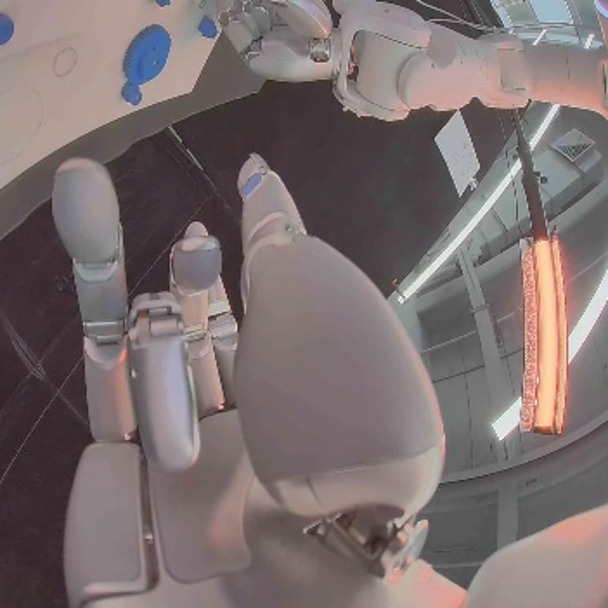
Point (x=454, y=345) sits 278.5 centimetres from the camera.
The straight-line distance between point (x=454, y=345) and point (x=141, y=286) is 334.4 centimetres.
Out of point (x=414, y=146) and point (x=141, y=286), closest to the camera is point (x=141, y=286).
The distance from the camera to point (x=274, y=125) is 84.7 centimetres.
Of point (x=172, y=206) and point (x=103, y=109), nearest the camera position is point (x=103, y=109).
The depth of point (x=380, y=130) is 91.6 centimetres.
